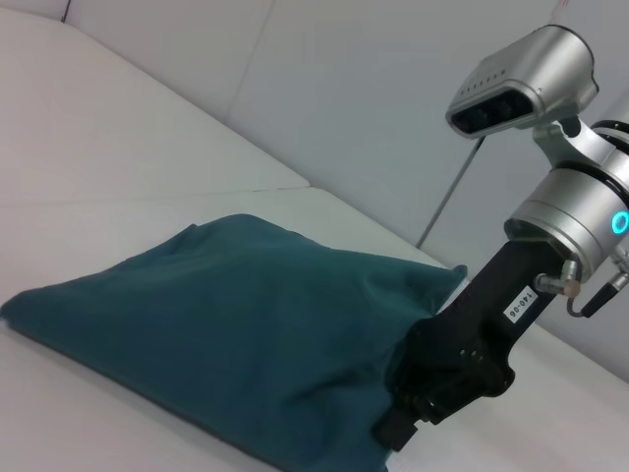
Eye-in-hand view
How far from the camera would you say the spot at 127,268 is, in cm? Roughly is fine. roughly 45 cm
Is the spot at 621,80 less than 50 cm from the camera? no
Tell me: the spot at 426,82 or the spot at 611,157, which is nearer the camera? the spot at 611,157
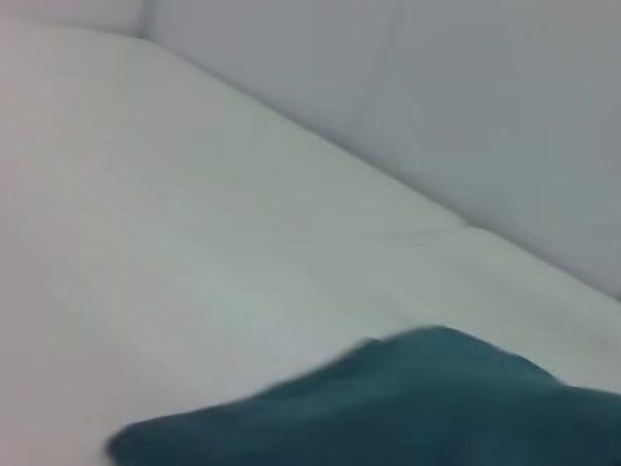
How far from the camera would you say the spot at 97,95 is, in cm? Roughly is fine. roughly 91 cm
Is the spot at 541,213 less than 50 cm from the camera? no
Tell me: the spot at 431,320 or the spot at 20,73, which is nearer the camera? the spot at 431,320
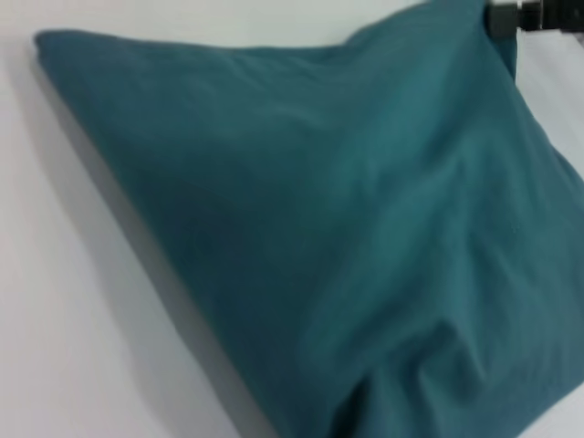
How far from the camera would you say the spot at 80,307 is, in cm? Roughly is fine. roughly 21 cm
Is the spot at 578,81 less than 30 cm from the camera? no
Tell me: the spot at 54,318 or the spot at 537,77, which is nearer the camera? the spot at 54,318
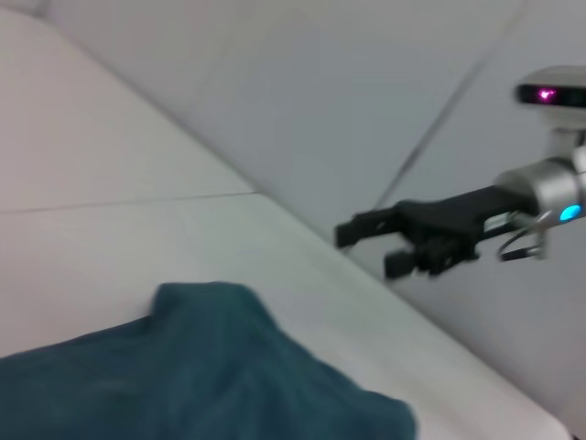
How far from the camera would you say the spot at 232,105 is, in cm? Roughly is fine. roughly 97 cm
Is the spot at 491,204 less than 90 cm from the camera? yes
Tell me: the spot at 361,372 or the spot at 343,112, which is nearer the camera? the spot at 361,372
